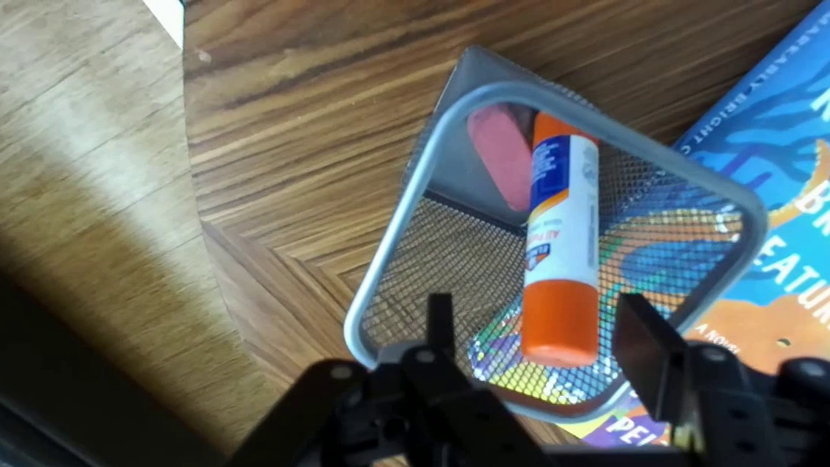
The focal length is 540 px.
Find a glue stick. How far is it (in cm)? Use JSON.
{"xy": [560, 293], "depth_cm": 19.0}
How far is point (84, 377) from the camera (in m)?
1.317
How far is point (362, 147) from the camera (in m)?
0.242
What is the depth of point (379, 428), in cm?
11.6
